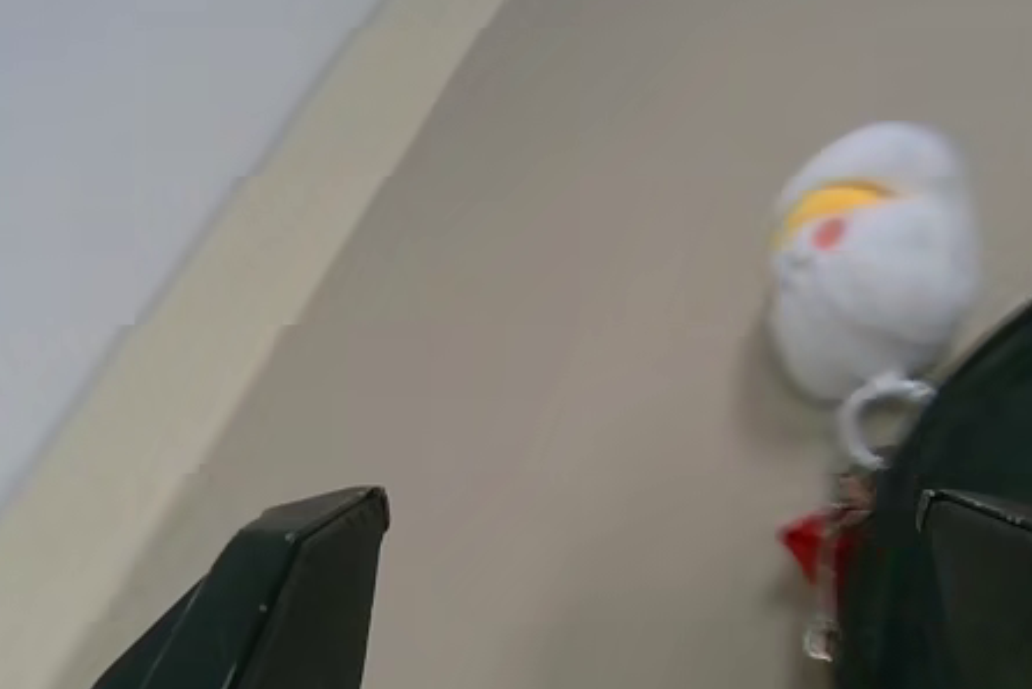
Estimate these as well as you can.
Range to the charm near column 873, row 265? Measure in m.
0.215 m
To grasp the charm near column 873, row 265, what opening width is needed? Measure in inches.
2.0 in
